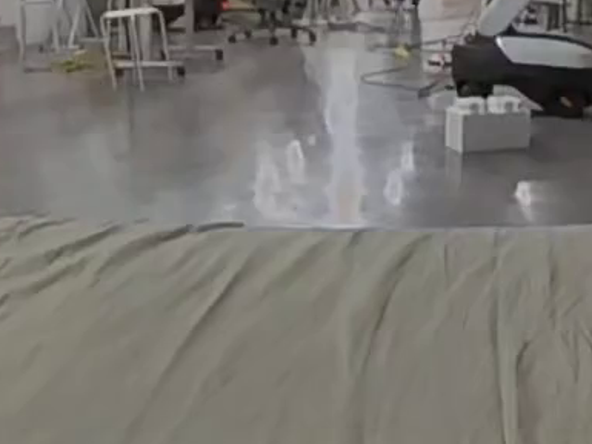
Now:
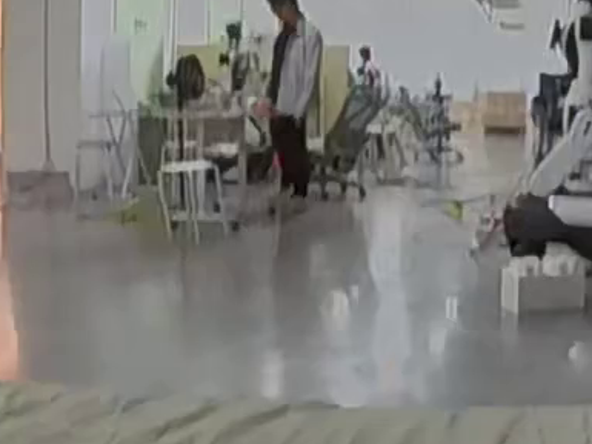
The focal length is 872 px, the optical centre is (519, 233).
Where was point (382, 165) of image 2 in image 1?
[334, 10]
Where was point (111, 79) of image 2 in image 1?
out of view
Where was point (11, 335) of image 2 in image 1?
out of view
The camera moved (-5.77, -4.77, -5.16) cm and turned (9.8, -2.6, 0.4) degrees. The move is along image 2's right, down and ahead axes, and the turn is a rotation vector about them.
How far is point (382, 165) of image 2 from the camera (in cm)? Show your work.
In image 1: (334, 10)
Lens distortion: too large to triangulate
Depth by eye ~ 691.4 cm
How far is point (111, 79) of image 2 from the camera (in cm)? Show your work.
In image 1: out of view, so can't triangulate
Depth by eye ~ 680.1 cm
